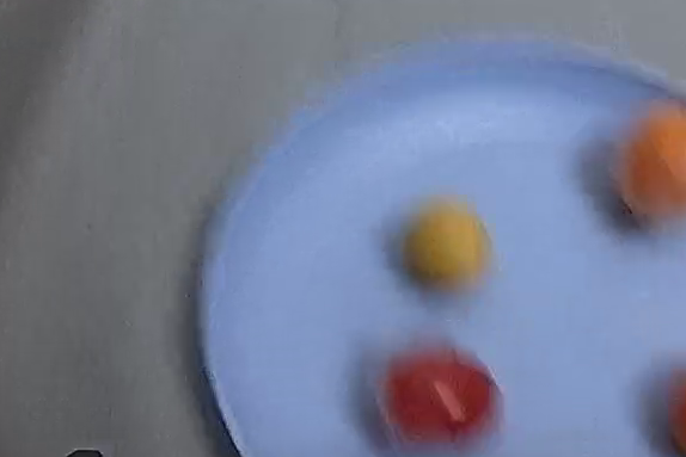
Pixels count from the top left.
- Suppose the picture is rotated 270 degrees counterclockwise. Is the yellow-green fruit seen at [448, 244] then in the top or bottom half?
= bottom
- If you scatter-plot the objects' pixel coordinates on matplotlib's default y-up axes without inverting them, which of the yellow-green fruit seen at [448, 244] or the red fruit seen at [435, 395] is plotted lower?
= the yellow-green fruit
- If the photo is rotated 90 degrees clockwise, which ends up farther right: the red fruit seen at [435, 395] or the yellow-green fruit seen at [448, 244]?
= the yellow-green fruit
